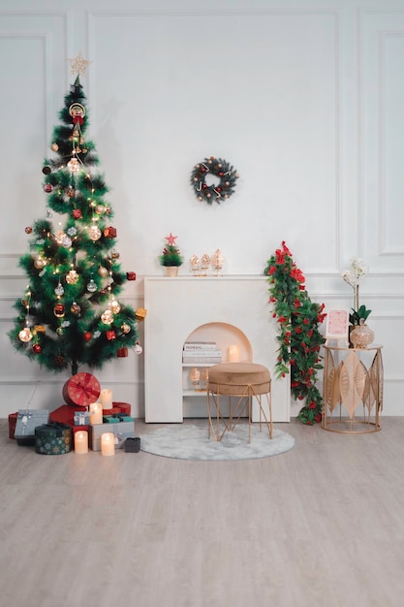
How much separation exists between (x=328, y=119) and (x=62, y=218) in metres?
2.15

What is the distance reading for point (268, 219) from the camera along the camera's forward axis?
580 cm

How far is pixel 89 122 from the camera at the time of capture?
5664mm

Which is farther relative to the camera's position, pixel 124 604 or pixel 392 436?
pixel 392 436

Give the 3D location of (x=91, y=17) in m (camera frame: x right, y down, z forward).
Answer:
(-0.83, -2.14, 5.74)

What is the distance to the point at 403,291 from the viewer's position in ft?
19.0

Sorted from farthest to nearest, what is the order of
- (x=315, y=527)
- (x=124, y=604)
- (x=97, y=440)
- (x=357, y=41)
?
1. (x=357, y=41)
2. (x=97, y=440)
3. (x=315, y=527)
4. (x=124, y=604)

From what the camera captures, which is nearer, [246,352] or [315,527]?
[315,527]

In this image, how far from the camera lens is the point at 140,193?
5.80 metres

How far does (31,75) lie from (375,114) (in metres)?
2.62

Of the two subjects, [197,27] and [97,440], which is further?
[197,27]

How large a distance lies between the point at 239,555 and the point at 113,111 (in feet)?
12.3

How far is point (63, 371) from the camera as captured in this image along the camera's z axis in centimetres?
579

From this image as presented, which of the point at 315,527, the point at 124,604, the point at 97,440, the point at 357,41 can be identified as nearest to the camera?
the point at 124,604

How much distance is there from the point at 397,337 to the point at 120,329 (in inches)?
83.2

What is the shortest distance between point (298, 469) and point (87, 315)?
1.87 meters

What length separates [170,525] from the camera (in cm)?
341

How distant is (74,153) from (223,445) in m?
2.21

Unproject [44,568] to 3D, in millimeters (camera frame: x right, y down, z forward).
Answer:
(-606, 1016, 2928)

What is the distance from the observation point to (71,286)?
17.0 feet

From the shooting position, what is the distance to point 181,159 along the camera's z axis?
579 cm

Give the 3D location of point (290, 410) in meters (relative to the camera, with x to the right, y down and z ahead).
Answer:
(0.66, 0.80, 5.71)

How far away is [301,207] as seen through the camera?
5.80 m
